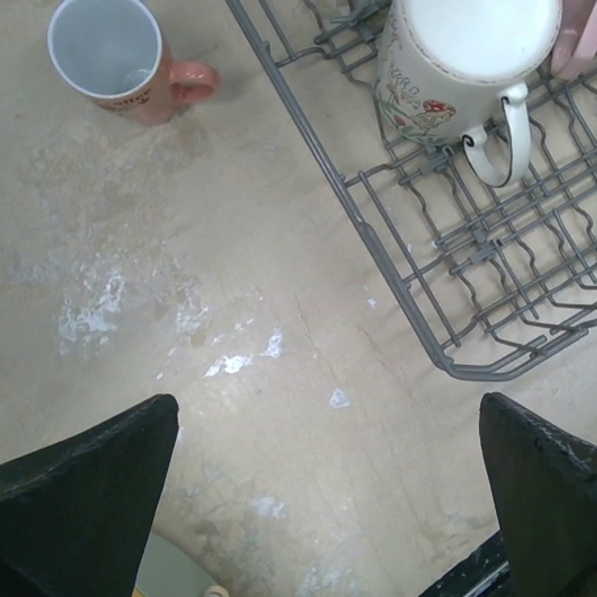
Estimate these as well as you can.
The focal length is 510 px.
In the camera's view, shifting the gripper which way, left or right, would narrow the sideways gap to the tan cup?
left
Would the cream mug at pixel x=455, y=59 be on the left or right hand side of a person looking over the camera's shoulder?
right
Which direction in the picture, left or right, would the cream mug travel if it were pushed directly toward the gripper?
left
